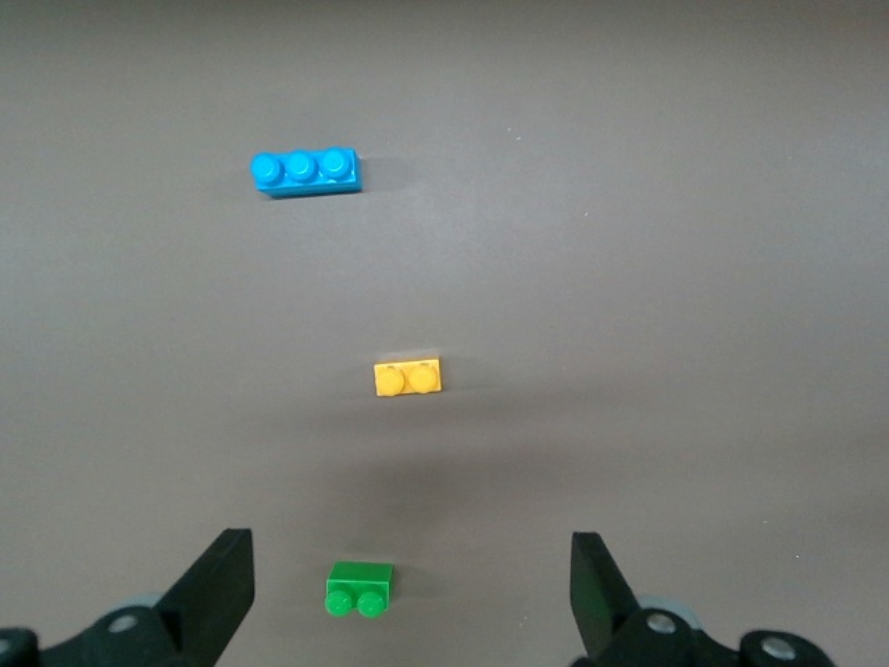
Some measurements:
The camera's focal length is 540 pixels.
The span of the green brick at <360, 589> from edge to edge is 6.3 centimetres.
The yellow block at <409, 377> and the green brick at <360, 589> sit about 22.1 centimetres from each other.
